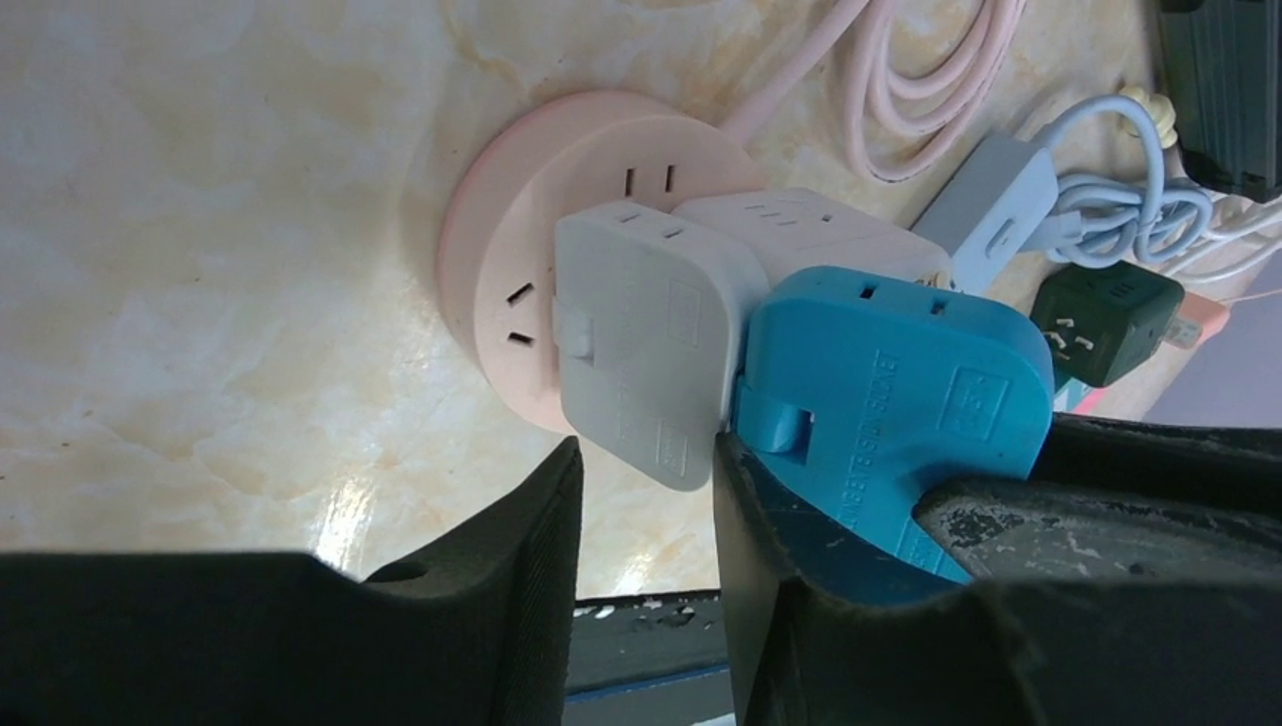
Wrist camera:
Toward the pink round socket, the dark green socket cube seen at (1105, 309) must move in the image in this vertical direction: up.
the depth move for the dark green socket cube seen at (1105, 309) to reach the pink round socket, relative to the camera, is closer
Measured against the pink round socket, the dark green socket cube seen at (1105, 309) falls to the right in the image.
